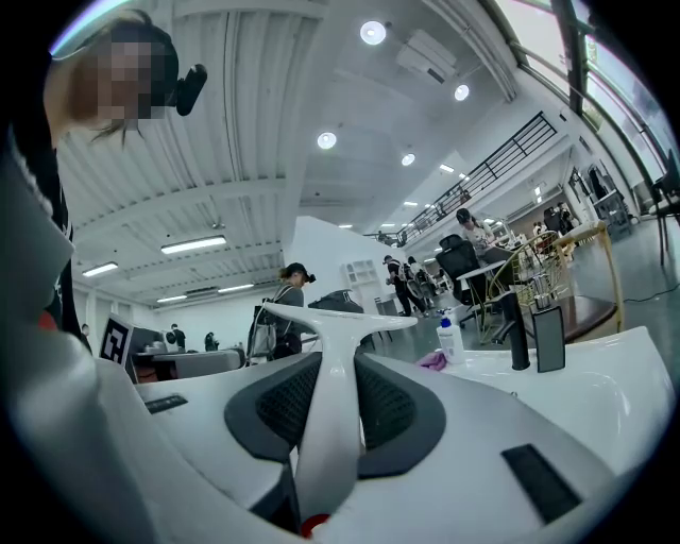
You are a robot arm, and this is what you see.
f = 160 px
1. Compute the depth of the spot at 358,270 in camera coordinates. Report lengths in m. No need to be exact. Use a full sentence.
Looking through the camera, the spot at 358,270 is about 4.2 m away.
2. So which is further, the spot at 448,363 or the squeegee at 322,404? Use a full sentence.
Comparing the spot at 448,363 with the squeegee at 322,404, the object at greater depth is the spot at 448,363.
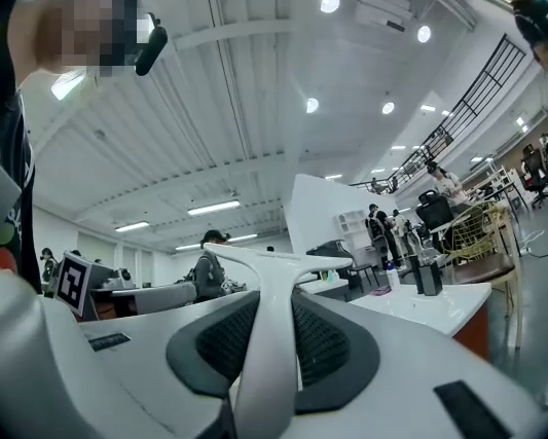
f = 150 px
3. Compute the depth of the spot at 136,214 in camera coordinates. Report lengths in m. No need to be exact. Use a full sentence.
Looking through the camera, the spot at 136,214 is about 3.2 m away.
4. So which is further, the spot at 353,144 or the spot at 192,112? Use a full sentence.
Comparing the spot at 353,144 with the spot at 192,112, the object at greater depth is the spot at 353,144.
